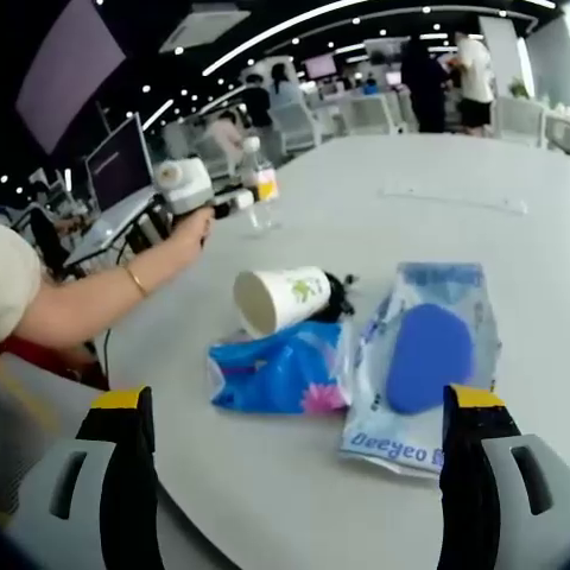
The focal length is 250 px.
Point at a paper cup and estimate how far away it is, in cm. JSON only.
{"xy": [273, 299], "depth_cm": 21.4}
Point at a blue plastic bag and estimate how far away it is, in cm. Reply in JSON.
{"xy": [292, 371], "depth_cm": 19.7}
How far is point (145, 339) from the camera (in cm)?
34.3
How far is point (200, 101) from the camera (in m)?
3.669
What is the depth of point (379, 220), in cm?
38.6
